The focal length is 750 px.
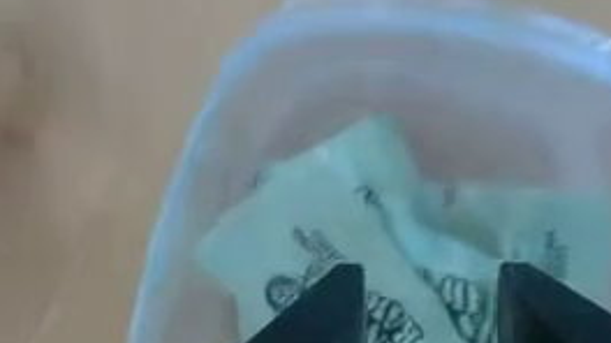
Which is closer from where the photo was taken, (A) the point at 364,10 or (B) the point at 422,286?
(B) the point at 422,286

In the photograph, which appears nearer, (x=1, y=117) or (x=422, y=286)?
(x=422, y=286)

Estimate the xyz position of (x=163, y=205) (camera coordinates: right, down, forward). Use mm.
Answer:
(-33, 8, 177)

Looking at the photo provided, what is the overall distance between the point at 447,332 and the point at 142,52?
93 mm

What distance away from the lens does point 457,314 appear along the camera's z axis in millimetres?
148

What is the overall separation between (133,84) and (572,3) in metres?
0.103

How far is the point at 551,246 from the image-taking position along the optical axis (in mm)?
152

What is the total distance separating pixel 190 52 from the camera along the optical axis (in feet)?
0.571

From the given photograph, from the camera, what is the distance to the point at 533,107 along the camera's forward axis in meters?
0.171

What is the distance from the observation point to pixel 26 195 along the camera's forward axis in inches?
7.05

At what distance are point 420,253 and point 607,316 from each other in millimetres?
66

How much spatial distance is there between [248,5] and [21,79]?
0.183 feet

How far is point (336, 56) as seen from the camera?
6.78 inches

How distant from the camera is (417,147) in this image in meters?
0.172

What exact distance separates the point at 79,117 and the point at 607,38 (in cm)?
12.3

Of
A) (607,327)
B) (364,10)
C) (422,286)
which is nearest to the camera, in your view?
(607,327)

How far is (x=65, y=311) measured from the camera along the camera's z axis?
18.1 cm

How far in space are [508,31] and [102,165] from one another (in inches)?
3.89

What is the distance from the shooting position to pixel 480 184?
172 millimetres

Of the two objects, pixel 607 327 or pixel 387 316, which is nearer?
pixel 607 327

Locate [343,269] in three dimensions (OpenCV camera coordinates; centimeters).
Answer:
(0.5, 1.4, 10.4)

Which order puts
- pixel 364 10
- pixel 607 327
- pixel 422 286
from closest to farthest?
pixel 607 327
pixel 422 286
pixel 364 10

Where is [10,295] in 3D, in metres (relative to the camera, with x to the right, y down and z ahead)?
(-0.070, 0.030, 0.182)
